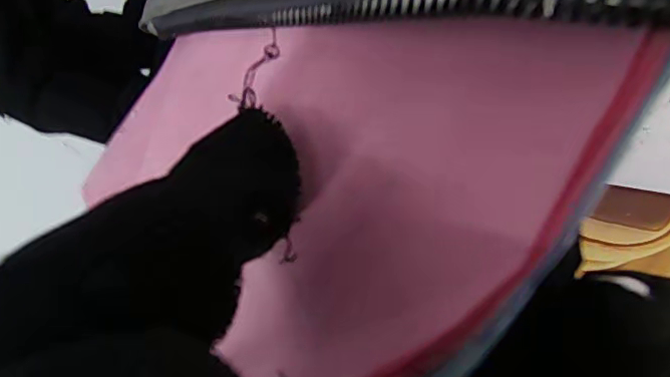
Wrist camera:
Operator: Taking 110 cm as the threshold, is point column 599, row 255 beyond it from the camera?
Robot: No.
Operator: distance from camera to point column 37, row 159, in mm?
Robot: The distance between the lens and point column 37, row 159 is 1044 mm.
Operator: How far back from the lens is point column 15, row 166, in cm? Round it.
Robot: The range from the camera to point column 15, row 166 is 101 cm.
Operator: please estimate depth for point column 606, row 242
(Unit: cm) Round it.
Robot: Point column 606, row 242 appears at a camera distance of 53 cm.
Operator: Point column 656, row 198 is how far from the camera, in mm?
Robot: The distance between the lens and point column 656, row 198 is 501 mm.
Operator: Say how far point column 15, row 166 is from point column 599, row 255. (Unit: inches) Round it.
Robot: The estimated distance from point column 599, row 255 to point column 15, row 166 is 39 in.
